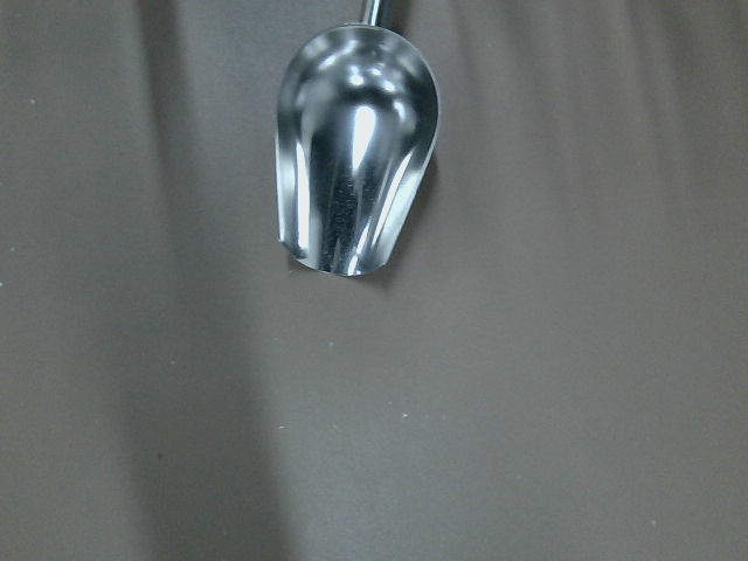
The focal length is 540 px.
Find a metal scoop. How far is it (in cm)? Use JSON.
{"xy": [359, 98], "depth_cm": 33.2}
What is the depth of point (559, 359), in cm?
36.8
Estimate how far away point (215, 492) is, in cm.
35.1
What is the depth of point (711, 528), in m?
0.372
